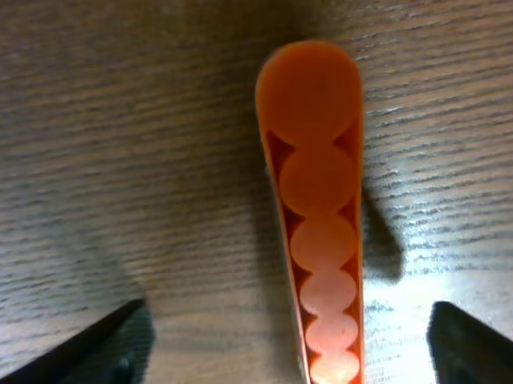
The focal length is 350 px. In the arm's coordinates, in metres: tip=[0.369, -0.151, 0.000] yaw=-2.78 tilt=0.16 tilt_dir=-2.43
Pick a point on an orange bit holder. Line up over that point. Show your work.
Orange bit holder: at (309, 94)
Going straight down, the gripper lands at: (281, 295)
Error right in the picture: about 0.003 m
Error up in the picture: about 0.061 m
Picture right, in the arm's axes = (cos(yaw), sin(yaw)) = (cos(-2.78), sin(-2.78)) = (-0.935, -0.354)
Picture up, in the arm's axes = (-sin(yaw), cos(yaw)) = (0.354, -0.935)
Move = error right * picture right + error up * picture up = 0.003 * (-0.935, -0.354) + 0.061 * (0.354, -0.935) = (0.019, -0.058) m
Goal = tip + move = (0.369, -0.151) + (0.019, -0.058) = (0.388, -0.209) m
Distance to move = sqrt(0.019^2 + (-0.058)^2) = 0.061 m
Lined up before the move (within 0.02 m)? 0.061 >= 0.02, so no
